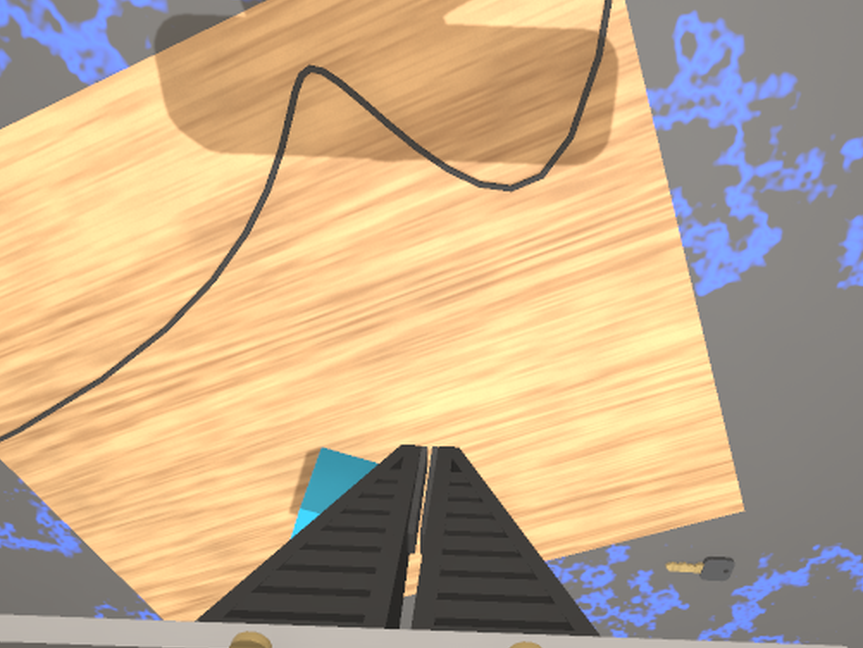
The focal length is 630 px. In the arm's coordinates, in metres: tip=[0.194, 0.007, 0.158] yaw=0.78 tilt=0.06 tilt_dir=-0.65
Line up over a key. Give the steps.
Key: pixel (707, 567)
Spot straight below the gripper: (462, 191)
Offset right in the picture ≈ 0.168 m
Offset up in the picture ≈ -0.251 m
Picture right, in the arm's axes = (cos(yaw), sin(yaw)) = (cos(0.78), sin(0.78)) = (0.711, 0.703)
Picture up, in the arm's axes = (-sin(yaw), cos(yaw)) = (-0.703, 0.711)
Move = offset right × picture right + offset up × picture up = 0.168 × (0.711, 0.703) + (-0.251) × (-0.703, 0.711) = (0.296, -0.060) m
Target = tip + move = (0.194, 0.007) + (0.296, -0.060) = (0.490, -0.053) m
Length of the move = √(0.296² + (-0.060)²) = 0.302 m
Lined up before the move (within 0.02 m)? 0.302 ≥ 0.02, so no
